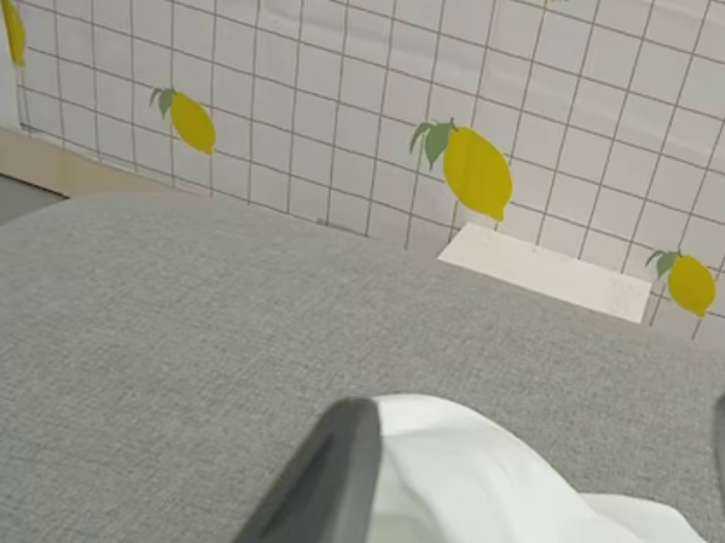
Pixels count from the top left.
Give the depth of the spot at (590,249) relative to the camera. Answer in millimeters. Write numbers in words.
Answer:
Eight hundred seventy-eight millimetres
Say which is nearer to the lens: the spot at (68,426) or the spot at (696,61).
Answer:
The spot at (68,426)
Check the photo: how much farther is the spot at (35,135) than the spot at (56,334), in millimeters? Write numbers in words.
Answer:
Seven hundred seventy-one millimetres
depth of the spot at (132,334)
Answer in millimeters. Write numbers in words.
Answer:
Three hundred thirty-eight millimetres
